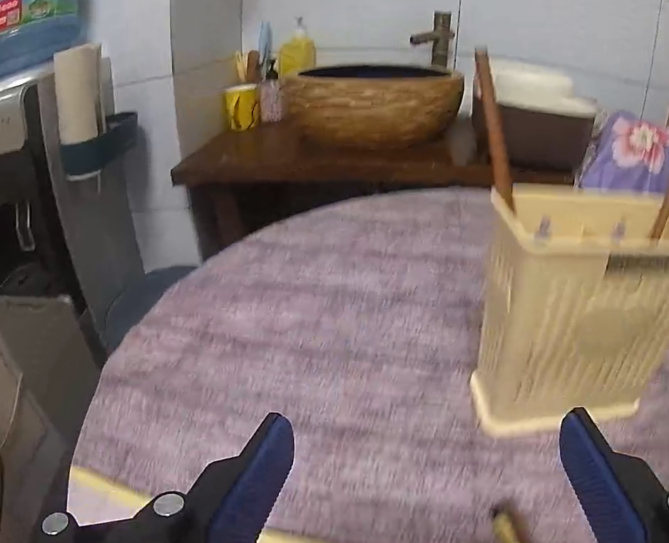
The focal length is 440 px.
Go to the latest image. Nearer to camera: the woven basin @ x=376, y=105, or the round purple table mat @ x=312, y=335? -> the round purple table mat
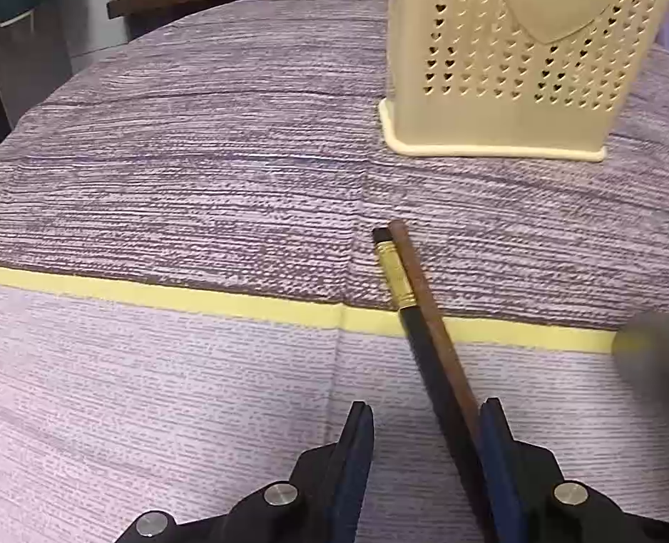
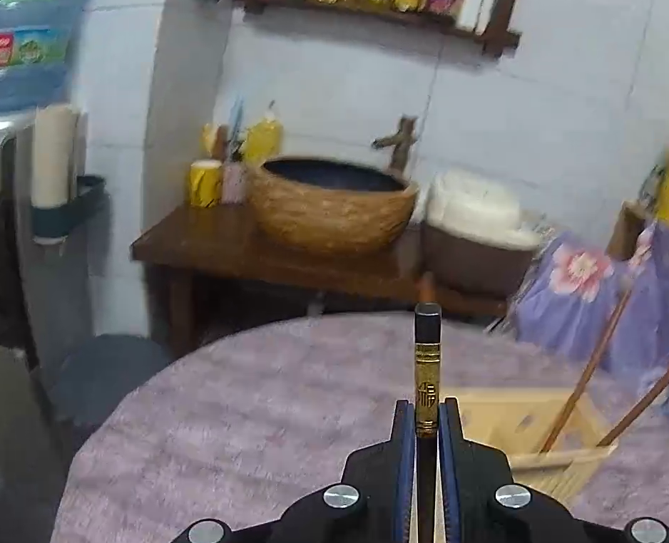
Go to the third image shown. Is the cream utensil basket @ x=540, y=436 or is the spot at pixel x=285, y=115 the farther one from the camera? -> the spot at pixel x=285, y=115
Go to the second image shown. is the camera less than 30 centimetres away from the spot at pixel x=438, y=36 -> yes
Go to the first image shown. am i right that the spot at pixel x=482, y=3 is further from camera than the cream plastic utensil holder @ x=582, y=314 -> yes
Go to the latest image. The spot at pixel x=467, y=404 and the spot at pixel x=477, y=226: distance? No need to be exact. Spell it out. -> fifty-one centimetres
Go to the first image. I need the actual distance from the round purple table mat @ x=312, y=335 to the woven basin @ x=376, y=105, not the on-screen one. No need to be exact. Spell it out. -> fifty-three centimetres
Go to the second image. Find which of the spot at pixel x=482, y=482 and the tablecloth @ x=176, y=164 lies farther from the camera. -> the tablecloth @ x=176, y=164
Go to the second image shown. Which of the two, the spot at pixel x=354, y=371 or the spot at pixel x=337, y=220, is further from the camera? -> the spot at pixel x=337, y=220
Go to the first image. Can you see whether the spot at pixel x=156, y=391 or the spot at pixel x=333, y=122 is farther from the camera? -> the spot at pixel x=333, y=122
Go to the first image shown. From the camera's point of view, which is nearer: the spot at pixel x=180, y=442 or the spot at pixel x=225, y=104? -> the spot at pixel x=180, y=442
